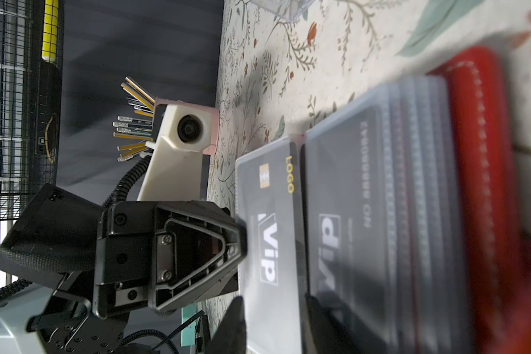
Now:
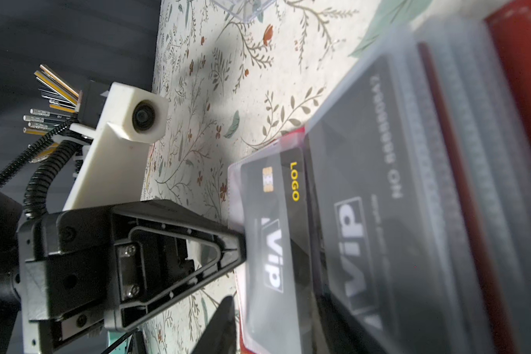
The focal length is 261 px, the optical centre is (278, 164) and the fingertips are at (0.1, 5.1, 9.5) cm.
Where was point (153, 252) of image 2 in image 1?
[187, 245]
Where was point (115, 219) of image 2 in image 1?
[158, 212]
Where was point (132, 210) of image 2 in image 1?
[170, 205]
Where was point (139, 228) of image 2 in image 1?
[172, 220]
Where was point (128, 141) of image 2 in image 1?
[178, 150]
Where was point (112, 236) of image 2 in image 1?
[155, 226]
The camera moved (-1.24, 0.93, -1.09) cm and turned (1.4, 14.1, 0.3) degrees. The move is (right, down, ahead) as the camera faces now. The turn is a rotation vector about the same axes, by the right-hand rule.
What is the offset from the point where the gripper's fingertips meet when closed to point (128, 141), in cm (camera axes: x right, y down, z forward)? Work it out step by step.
In image 1: (178, 150)
Lens distortion: small
Corrected for the turn = (178, 150) rotated by (-1.4, -14.1, -0.3) degrees = (95, 156)
Disparity in x = 95 - 128 = -33 px
Pixels from centre = 95 - 278 = -183 px
Depth = (focal length · move right - pixels from centre · move ahead) / disparity = (261 · (-1.24) - (-183) · (-1.09)) / (-33) = (-323.64 - 199.47) / (-33) = -523.11 / (-33) = 15.9 cm
Right of the camera = (x - centre x) · depth / focal length = (128 - 278) · 15.9 / 261 = -9.1 cm
Down from the camera = (y - centre y) · depth / focal length = (141 - 164) · 15.9 / 261 = -1.4 cm
From the fingertips = (right, down, depth) - fingertips = (-9.1, -1.4, 15.9) - (0.1, 5.1, 9.5) = (-9.2, -6.5, 6.4) cm
Would the fingertips close on that exact spot? no
